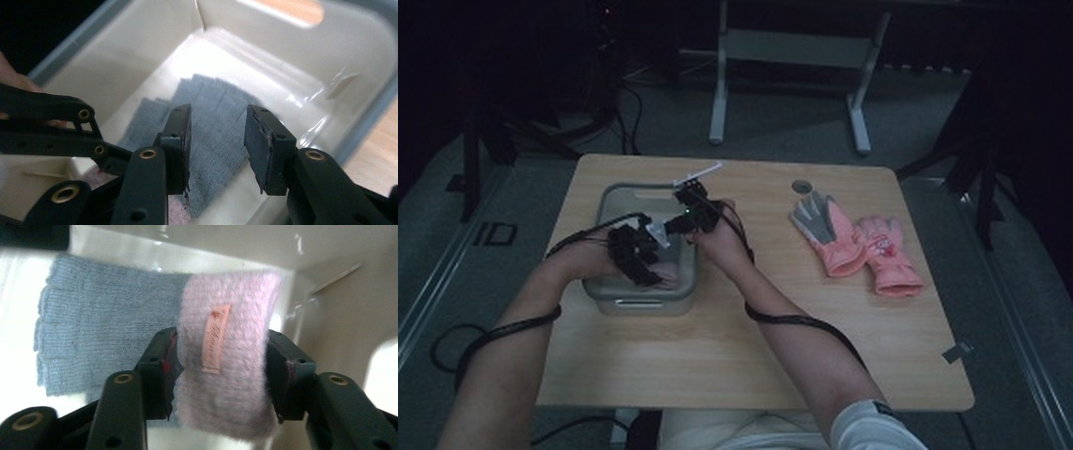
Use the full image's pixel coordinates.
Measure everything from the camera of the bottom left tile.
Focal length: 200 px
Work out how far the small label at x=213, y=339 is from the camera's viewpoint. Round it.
9 cm

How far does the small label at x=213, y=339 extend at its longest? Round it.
3 cm

